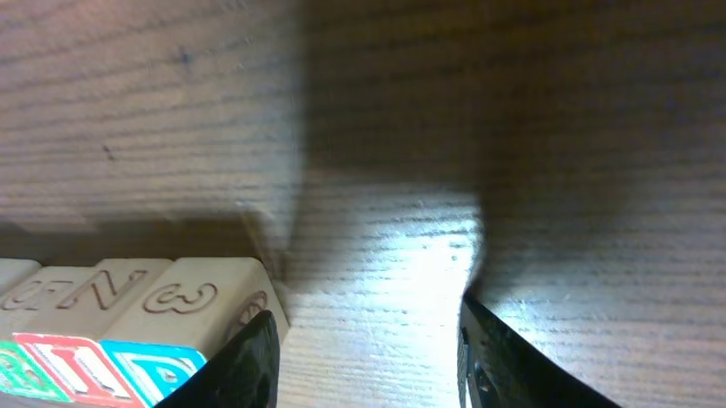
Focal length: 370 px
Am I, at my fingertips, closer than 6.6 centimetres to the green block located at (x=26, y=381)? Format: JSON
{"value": false}

